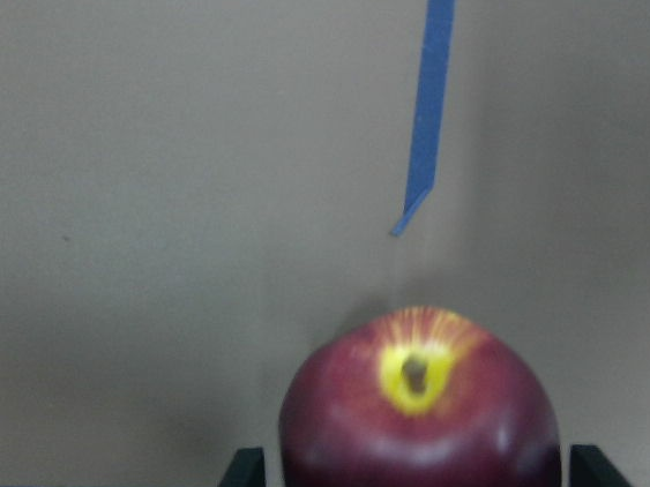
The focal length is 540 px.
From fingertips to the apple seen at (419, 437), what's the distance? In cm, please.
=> Around 2.4 centimetres, I'd say.
